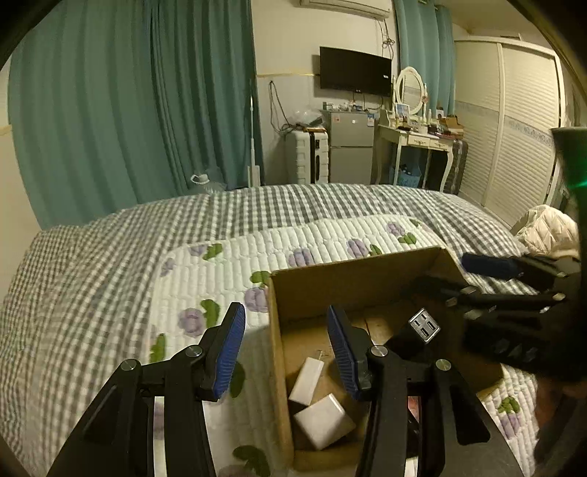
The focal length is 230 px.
Compare pixel (451, 199) with pixel (343, 158): which one is closer to the camera? Format: JSON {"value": "pixel (451, 199)"}
How much extra depth does pixel (167, 99) have over pixel (198, 269) (cm)? Round it. Format: JSON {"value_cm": 117}
Need depth of pixel (266, 398) from the camera. Measure in cm. Round it. Format: JSON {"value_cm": 22}
Farther one, pixel (432, 222) or pixel (166, 188)? Format: JSON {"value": "pixel (166, 188)"}
how far between pixel (166, 188) and pixel (432, 222)
Measure in cm. Round it. Format: JSON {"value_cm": 204}
what is distance between pixel (343, 158) and pixel (198, 269)
Measure in cm. Round it. Format: JSON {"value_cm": 172}
